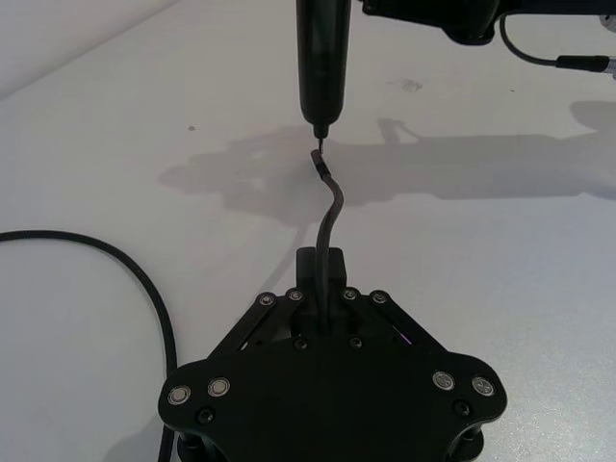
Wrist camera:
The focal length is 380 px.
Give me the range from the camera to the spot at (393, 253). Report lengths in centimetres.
approx. 24.5 centimetres
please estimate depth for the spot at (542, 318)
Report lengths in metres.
approx. 0.219 metres
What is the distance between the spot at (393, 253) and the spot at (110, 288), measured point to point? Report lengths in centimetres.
approx. 17.4 centimetres
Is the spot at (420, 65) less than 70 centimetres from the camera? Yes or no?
yes
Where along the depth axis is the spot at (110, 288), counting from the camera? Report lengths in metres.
approx. 0.221 metres
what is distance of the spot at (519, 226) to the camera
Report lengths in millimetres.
approx. 259 millimetres
